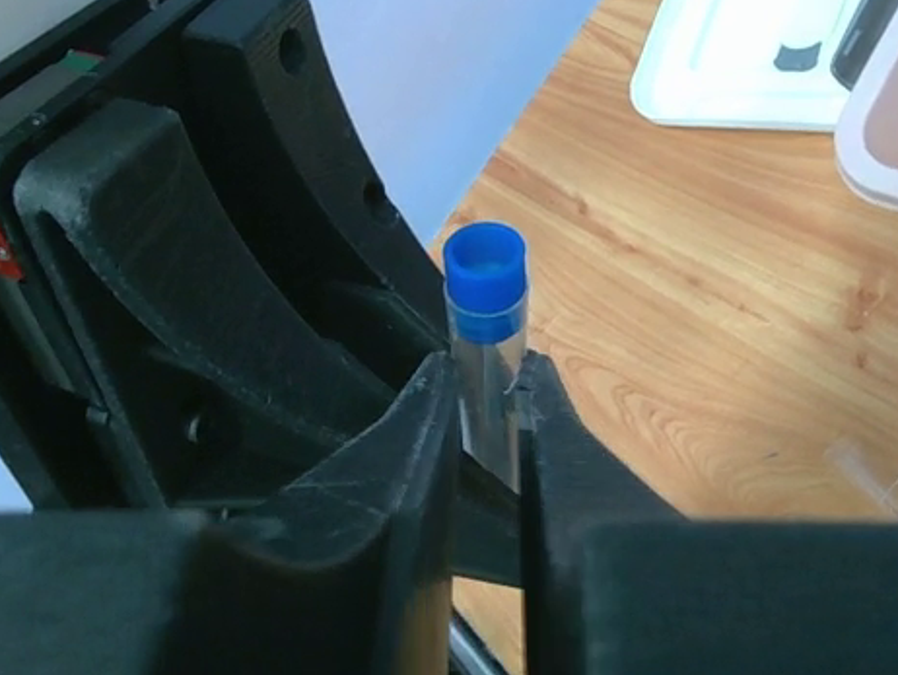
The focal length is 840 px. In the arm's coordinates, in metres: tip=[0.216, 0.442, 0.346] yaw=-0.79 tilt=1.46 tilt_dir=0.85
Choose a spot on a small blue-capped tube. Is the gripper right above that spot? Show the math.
Small blue-capped tube: pixel (484, 253)
Going straight down, the gripper lands at: (493, 379)
Gap right in the image: about 0.013 m
Gap up in the image: about 0.010 m
Image right, in the arm's axes = (cos(yaw), sin(yaw)) = (cos(-0.79), sin(-0.79)) = (0.704, -0.710)
Image up, in the arm's axes = (-sin(yaw), cos(yaw)) = (0.710, 0.704)
Move = gap right * image right + gap up * image up = 0.013 * (0.704, -0.710) + 0.010 * (0.710, 0.704) = (0.016, -0.002) m
New position = tip + move = (0.216, 0.442) + (0.016, -0.002) = (0.232, 0.440) m
Length of the move = sqrt(0.016^2 + (-0.002)^2) = 0.016 m
Lined up (within 0.02 m)? 0.016 < 0.02, so yes
